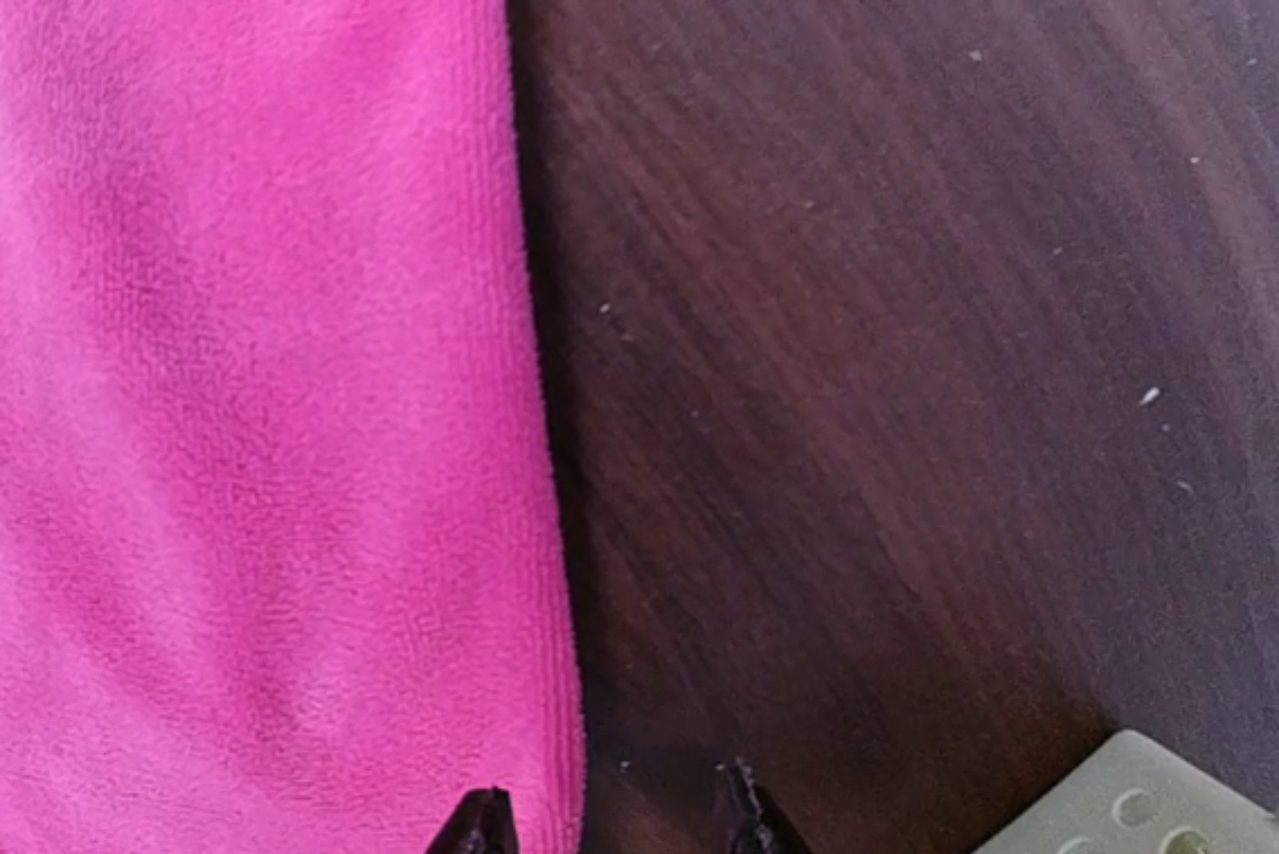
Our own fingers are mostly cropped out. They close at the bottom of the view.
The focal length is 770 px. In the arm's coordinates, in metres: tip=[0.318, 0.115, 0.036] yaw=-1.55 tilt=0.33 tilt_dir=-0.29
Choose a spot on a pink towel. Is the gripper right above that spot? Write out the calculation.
Pink towel: pixel (221, 609)
Spot straight below the gripper: (600, 729)
Gap right in the picture ≈ -0.056 m
Gap up in the picture ≈ 0.026 m
Picture right, in the arm's axes = (cos(yaw), sin(yaw)) = (cos(-1.55), sin(-1.55)) = (0.021, -1.000)
Picture up, in the arm's axes = (-sin(yaw), cos(yaw)) = (1.000, 0.021)
Move = gap right · picture right + gap up · picture up = -0.056 · (0.021, -1.000) + 0.026 · (1.000, 0.021) = (0.025, 0.057) m
Target = tip + move = (0.318, 0.115) + (0.025, 0.057) = (0.343, 0.172) m
Length of the move = √(0.025² + 0.057²) = 0.062 m
Lined up (within 0.02 m)? 0.062 ≥ 0.02, so no
